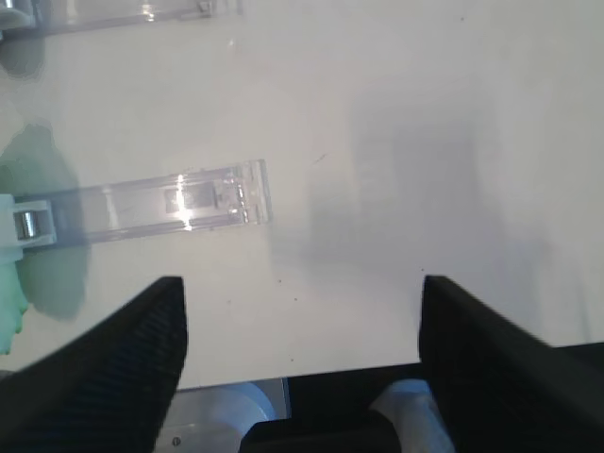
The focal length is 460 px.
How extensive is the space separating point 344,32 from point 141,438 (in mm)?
242

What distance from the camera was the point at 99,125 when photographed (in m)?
0.275

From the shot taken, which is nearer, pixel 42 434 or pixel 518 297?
pixel 42 434

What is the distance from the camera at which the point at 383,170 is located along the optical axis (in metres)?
0.279

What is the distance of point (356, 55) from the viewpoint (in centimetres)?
27.5

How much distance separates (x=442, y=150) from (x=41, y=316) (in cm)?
26.1

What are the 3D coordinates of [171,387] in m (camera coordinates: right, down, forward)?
(-0.032, 0.042, 0.110)

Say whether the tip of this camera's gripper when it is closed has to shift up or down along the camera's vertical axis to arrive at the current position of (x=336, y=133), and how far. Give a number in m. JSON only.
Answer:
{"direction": "up", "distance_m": 0.073}

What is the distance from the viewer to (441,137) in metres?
0.279

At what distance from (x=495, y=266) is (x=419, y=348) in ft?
0.595

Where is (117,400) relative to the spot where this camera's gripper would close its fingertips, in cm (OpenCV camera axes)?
(-3.2, 0.8, -4.1)

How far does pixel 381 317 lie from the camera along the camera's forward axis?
28.3 cm

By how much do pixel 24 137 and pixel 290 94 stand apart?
15.9 centimetres

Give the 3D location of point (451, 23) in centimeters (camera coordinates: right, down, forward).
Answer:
(8.7, -11.2, 27.5)

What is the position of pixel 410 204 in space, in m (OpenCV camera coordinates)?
(0.064, -0.005, 0.281)

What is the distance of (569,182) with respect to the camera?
11.10 inches

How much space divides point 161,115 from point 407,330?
0.197m

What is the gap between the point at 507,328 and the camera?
90 millimetres

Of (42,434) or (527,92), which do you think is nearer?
(42,434)

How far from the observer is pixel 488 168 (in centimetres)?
28.1

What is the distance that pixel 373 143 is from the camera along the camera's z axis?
0.913 ft

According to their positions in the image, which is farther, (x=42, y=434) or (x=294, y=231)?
(x=294, y=231)

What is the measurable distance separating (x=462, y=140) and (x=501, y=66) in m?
0.049

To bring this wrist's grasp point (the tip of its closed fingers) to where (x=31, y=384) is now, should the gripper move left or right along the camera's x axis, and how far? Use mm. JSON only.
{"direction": "left", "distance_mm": 41}

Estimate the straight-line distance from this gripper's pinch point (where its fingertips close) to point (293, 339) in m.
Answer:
0.169
